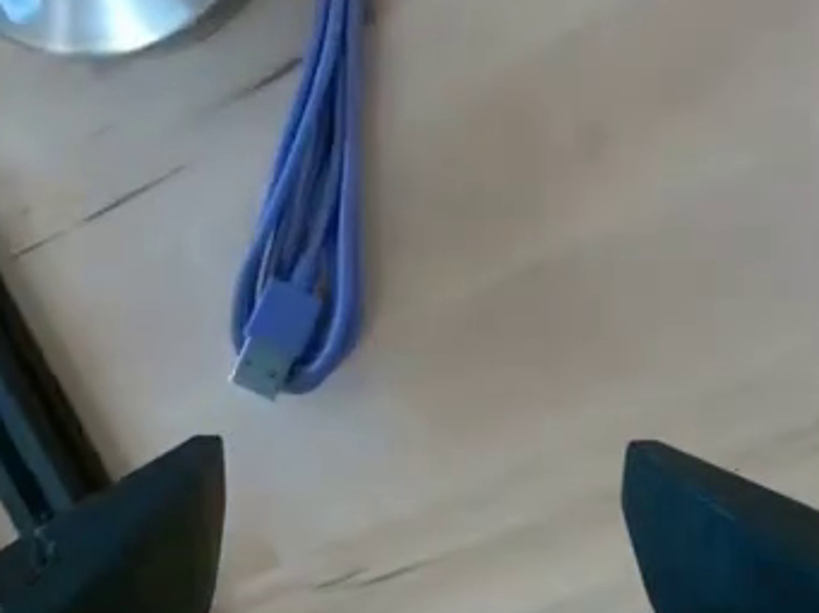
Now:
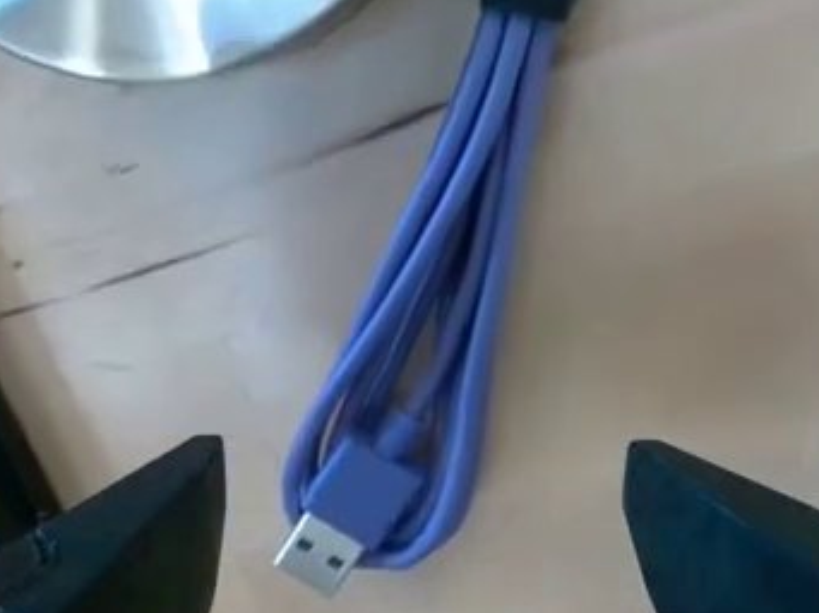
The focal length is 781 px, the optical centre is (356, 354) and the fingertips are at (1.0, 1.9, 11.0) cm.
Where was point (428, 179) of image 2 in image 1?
[295, 97]
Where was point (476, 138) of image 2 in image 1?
[323, 63]
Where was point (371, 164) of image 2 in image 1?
[263, 106]
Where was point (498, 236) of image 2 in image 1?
[346, 127]
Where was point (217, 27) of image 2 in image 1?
[150, 12]
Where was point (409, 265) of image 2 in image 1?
[291, 156]
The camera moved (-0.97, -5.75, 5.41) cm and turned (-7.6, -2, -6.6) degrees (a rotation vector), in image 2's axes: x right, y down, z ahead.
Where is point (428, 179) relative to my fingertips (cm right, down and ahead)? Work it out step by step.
In image 1: (295, 97)
Lens distortion: small
Corrected for the turn = (295, 97) rotated by (7.6, 2, 6.6) degrees = (357, -27)
Shift in y = -27 - 179 = -206 px
Pixels from centre = -27 - 354 = -381 px
Depth = (focal length * move down - pixels from centre * move ahead) / shift = (781 * (-5.75) - (-381) * 5.41) / (-206) = (-4490.75 - (-2061.21)) / (-206) = -2429.54 / (-206) = 11.8 cm
Right of the camera = (x - centre x) * depth / focal length = (428 - 356) * 11.8 / 781 = 1.1 cm
Down from the camera = (y - centre y) * depth / focal length = (179 - 354) * 11.8 / 781 = -2.6 cm
From the fingertips = (right, down, depth) - fingertips = (1.1, -2.6, 11.8) - (1.0, 1.9, 11.0) = (0.1, -4.5, 0.8) cm
Between the fingers? no
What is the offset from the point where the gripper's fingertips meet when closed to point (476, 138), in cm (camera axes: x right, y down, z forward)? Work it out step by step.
In image 1: (323, 63)
Lens distortion: small
Corrected for the turn = (323, 63) rotated by (7.6, 2, 6.6) degrees = (391, -62)
Shift in y = -62 - 138 = -200 px
Pixels from centre = -62 - 354 = -416 px
Depth = (focal length * move down - pixels from centre * move ahead) / shift = (781 * (-5.75) - (-416) * 5.41) / (-200) = (-4490.75 - (-2250.56)) / (-200) = -2240.19 / (-200) = 11.2 cm
Right of the camera = (x - centre x) * depth / focal length = (476 - 356) * 11.2 / 781 = 1.7 cm
Down from the camera = (y - centre y) * depth / focal length = (138 - 354) * 11.2 / 781 = -3.1 cm
From the fingertips = (right, down, depth) - fingertips = (1.7, -3.1, 11.2) - (1.0, 1.9, 11.0) = (0.7, -5.0, 0.2) cm
Between the fingers? no
